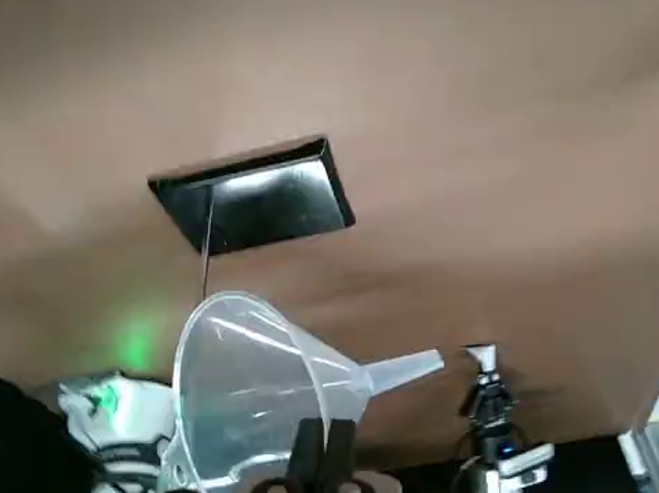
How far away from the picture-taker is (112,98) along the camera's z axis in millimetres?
534

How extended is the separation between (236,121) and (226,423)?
383 mm

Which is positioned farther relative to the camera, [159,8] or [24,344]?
[24,344]

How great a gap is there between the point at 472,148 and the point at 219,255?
34.2 centimetres

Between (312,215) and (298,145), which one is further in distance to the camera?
(312,215)

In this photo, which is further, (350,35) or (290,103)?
(290,103)

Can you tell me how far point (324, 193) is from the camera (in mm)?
627

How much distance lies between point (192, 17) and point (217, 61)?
0.144ft

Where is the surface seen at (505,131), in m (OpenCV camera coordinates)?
(0.191, -0.125, 0.578)

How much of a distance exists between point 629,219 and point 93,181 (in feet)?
2.195

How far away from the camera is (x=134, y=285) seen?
757 mm

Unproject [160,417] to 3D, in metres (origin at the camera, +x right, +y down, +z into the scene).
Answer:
(-0.299, 0.305, 0.948)

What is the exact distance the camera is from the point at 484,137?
58.4cm

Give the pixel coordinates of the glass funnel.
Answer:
(258,391)

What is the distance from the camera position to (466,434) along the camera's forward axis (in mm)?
1258

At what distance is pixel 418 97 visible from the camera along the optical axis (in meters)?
0.544

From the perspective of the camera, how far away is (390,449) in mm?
1304

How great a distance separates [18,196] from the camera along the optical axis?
2.049 feet
